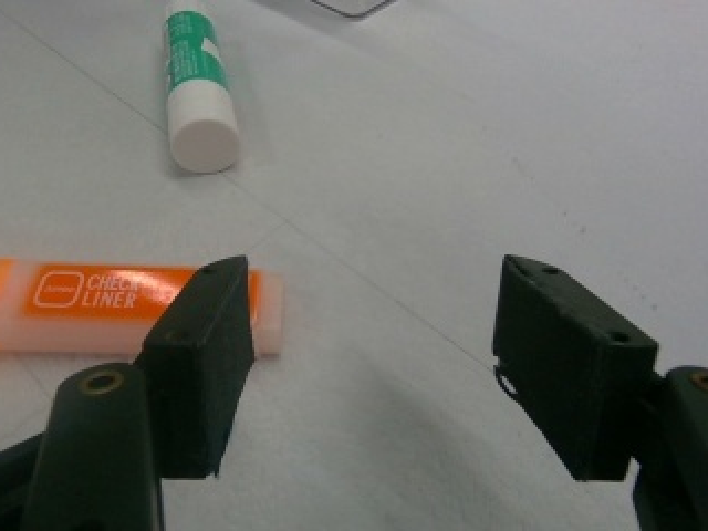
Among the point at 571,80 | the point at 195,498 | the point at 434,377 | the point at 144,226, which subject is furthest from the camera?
the point at 571,80

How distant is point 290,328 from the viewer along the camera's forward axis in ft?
0.489

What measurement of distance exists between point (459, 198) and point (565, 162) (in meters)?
0.052

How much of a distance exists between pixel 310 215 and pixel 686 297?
0.131 metres

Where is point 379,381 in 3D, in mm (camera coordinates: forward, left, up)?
(141, -7, -34)

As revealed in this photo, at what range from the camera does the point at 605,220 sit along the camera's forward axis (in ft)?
0.602

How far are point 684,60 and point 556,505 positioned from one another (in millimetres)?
241

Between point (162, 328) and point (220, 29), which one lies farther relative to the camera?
point (220, 29)

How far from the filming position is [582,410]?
0.074m

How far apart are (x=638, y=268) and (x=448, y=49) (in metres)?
0.145

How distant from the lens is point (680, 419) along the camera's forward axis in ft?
0.207

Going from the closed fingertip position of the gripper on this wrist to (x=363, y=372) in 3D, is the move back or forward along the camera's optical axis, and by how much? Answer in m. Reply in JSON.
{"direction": "forward", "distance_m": 0.029}

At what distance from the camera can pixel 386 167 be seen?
0.194m

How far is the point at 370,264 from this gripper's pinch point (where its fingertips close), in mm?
53

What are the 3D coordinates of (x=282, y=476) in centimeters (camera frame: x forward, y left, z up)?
(12.4, 1.9, -5.5)

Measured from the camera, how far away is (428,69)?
237 millimetres

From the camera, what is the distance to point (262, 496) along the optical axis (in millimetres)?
121

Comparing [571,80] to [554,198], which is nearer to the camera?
[554,198]

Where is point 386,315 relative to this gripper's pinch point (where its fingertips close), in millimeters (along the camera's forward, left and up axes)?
(41, -7, -9)

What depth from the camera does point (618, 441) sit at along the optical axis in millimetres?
73

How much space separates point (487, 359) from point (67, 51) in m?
0.244

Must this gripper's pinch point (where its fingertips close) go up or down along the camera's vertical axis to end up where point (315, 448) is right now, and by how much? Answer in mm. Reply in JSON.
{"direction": "down", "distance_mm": 43}

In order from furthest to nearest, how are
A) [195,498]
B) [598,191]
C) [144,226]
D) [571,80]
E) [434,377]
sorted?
[571,80], [598,191], [144,226], [434,377], [195,498]

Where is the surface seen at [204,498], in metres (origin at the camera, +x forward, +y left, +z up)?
(0.119, 0.038, -0.059)

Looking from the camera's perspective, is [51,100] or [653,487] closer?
[653,487]

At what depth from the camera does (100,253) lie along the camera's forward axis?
0.162 metres

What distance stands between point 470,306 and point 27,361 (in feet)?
0.447
